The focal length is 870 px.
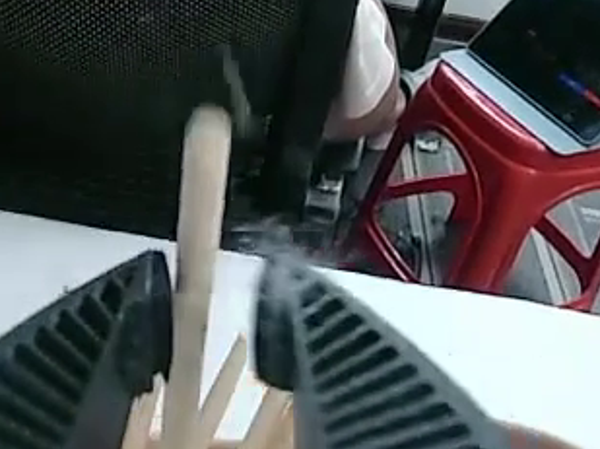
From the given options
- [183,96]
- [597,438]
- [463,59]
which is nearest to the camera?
[597,438]

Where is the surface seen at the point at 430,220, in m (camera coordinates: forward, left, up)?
(1.735, -0.251, 0.009)

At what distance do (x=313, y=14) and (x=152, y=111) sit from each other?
157 millimetres

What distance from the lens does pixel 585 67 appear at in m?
1.299

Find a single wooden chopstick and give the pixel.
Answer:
(200, 187)

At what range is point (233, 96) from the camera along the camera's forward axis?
2.100 feet

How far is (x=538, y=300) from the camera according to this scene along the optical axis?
1.676m

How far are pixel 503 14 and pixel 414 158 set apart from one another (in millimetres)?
488

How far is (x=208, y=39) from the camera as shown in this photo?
580 mm

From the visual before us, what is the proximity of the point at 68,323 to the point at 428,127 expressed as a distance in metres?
1.300

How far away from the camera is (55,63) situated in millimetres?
599

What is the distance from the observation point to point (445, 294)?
50.8 cm

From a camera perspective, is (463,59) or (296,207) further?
(463,59)

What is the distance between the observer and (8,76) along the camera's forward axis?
0.616m

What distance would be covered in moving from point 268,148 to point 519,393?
11.90 inches

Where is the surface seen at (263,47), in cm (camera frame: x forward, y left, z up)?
(59.6, 2.5, 12.2)

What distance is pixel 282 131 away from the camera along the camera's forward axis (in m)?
0.680

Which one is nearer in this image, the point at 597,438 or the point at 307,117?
the point at 597,438
